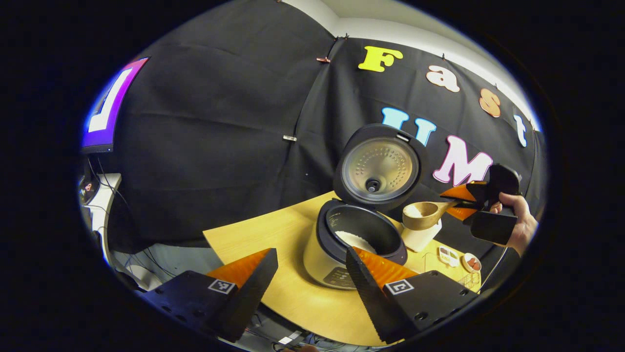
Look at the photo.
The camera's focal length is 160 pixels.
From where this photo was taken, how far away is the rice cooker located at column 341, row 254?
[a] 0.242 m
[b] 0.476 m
[a] 0.242 m

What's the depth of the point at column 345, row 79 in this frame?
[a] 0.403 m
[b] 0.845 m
[b] 0.845 m

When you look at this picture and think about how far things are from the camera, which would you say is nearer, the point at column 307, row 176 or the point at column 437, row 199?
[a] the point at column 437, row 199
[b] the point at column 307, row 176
[a] the point at column 437, row 199

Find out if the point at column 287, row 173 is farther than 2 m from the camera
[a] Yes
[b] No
[b] No

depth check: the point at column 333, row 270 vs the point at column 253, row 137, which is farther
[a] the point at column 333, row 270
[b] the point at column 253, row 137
[b] the point at column 253, row 137

